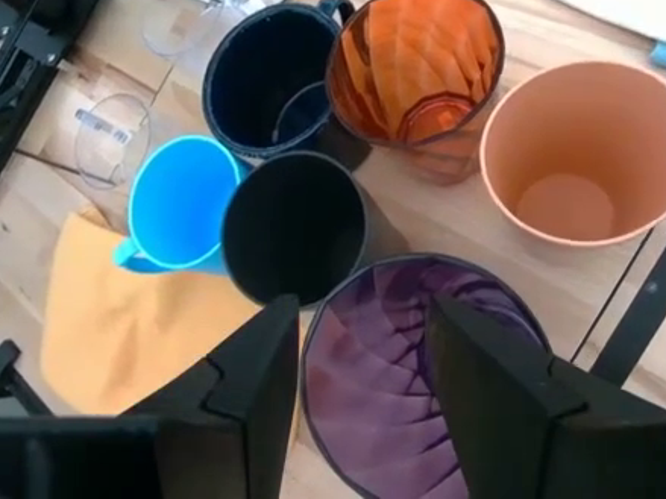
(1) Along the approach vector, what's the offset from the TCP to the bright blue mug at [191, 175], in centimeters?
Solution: About 24.2 centimeters, forward only.
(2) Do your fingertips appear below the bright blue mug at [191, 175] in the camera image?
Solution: Yep.
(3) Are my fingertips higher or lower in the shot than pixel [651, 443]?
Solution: The fingertips are higher in the shot.
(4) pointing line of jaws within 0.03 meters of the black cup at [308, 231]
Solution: nope
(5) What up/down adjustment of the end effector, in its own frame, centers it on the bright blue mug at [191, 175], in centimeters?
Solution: Go 3.0 centimeters down.
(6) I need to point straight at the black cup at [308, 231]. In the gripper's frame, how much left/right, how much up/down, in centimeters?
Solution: You'd move 2.1 centimeters left and 5.3 centimeters down.
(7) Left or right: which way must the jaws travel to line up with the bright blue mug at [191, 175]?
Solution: Should be left.
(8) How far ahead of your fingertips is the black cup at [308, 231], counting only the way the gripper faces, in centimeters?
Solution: 19.0 centimeters.
